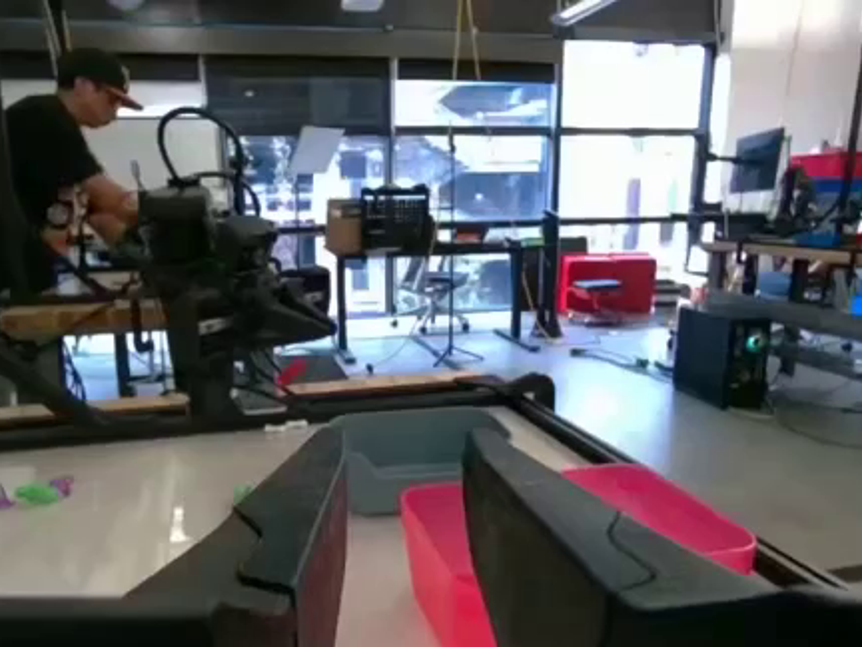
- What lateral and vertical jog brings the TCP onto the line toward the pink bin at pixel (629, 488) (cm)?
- Right 18.4 cm, down 19.7 cm
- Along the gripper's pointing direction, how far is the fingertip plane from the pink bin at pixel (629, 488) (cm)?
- 30.8 cm
